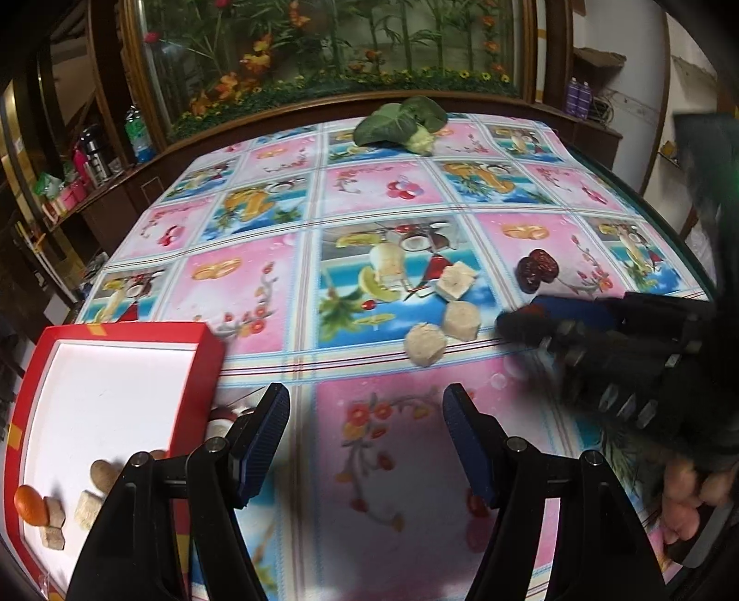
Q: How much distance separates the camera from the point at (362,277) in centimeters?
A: 20.5 cm, roughly.
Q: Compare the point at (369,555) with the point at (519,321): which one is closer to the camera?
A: The point at (369,555), by the look of it.
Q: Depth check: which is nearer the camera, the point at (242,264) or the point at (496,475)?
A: The point at (496,475).
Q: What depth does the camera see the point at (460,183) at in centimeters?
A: Looks like 28.9 cm.
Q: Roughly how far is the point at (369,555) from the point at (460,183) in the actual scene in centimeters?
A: Roughly 33.8 cm.
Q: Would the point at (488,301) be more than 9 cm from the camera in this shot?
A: Yes.
